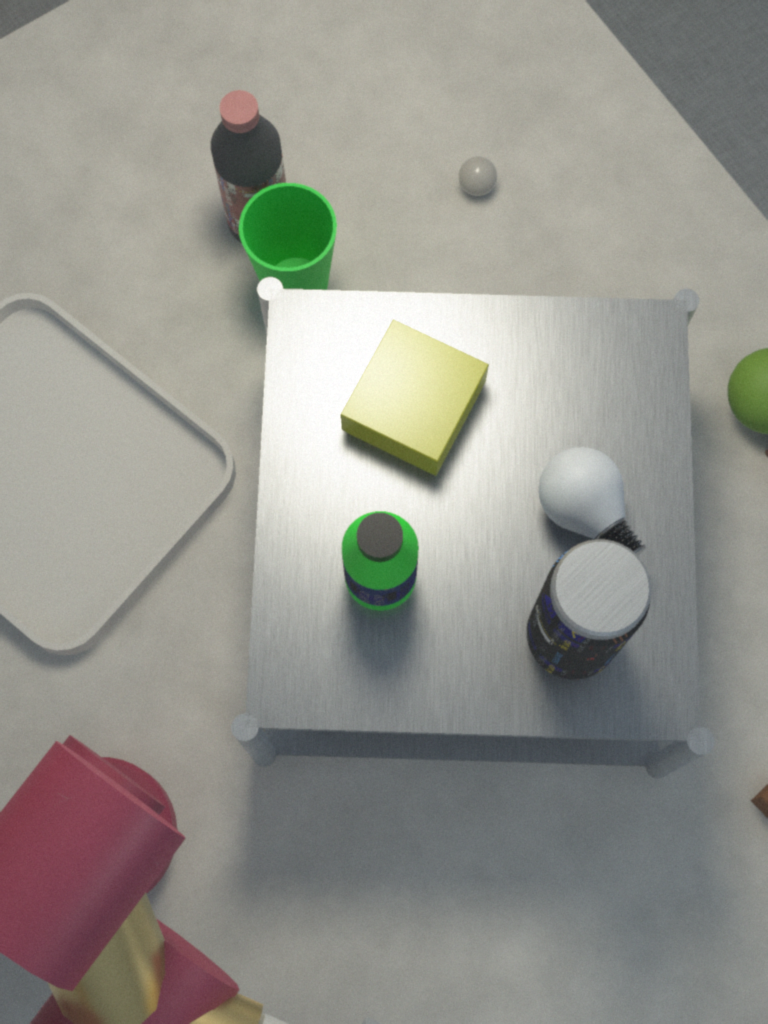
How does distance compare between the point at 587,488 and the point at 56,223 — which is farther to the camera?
the point at 56,223

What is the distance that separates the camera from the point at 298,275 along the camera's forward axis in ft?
3.811

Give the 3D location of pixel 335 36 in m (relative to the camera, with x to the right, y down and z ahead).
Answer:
(-0.045, -0.446, 1.337)

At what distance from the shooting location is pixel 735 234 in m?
1.279

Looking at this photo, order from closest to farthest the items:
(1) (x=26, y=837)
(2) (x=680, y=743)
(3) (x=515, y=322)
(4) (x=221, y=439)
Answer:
(1) (x=26, y=837)
(2) (x=680, y=743)
(3) (x=515, y=322)
(4) (x=221, y=439)

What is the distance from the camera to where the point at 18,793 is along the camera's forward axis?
0.747 metres

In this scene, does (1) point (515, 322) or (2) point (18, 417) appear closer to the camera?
(1) point (515, 322)

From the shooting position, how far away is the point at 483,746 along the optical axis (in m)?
1.144

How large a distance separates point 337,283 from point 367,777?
43.4 centimetres

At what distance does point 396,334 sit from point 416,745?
1.098 feet

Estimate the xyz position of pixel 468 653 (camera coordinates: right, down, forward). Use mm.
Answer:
(60, 100, 1006)

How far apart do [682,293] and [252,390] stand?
0.379m

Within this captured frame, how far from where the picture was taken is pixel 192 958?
0.821m

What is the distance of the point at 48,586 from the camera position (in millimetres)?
1187

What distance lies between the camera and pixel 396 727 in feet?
3.252

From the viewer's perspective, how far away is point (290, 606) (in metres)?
1.015

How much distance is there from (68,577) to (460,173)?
49.3cm
